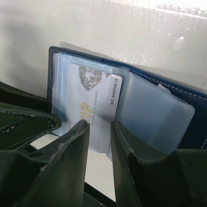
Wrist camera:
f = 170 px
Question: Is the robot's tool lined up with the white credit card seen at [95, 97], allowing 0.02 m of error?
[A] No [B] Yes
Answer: B

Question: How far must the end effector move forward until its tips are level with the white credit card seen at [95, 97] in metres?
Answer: 0.024 m.

